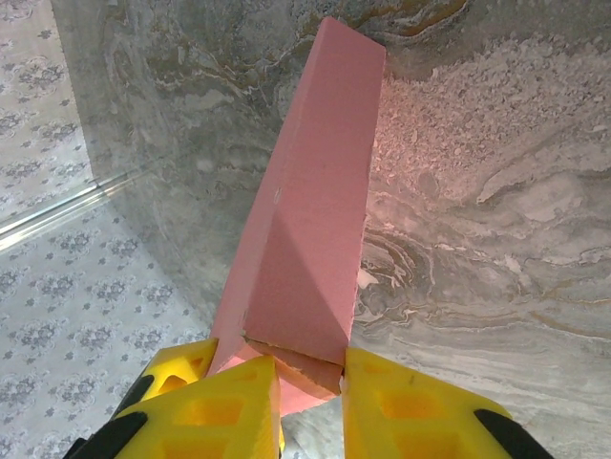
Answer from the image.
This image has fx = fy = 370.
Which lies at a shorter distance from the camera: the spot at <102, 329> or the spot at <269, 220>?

The spot at <269, 220>.

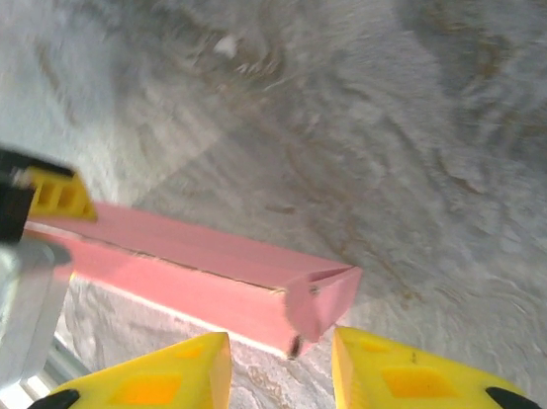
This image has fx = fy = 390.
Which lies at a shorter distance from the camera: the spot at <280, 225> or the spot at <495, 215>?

The spot at <495, 215>.

